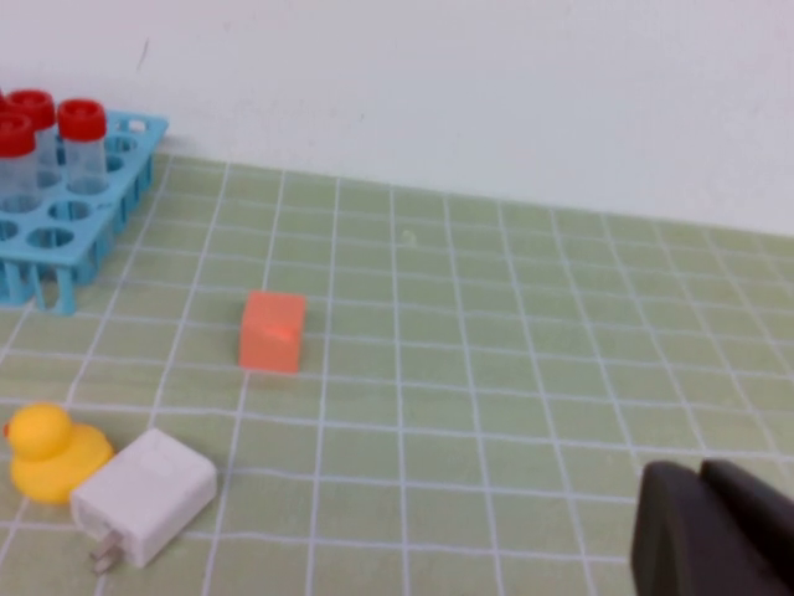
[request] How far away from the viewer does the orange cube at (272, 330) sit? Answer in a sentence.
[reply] The orange cube at (272, 330) sits about 46.7 cm away.
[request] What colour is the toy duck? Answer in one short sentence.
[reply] The toy duck is yellow.
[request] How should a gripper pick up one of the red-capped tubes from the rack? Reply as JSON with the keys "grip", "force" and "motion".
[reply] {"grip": "close around the sides of the red cap", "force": "gentle but firm", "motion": "lift straight up, keeping the tube upright until it clears the rack"}
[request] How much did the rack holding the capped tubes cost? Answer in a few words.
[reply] Can't tell from the photo.
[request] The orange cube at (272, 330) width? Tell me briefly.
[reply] About 3.8 cm.
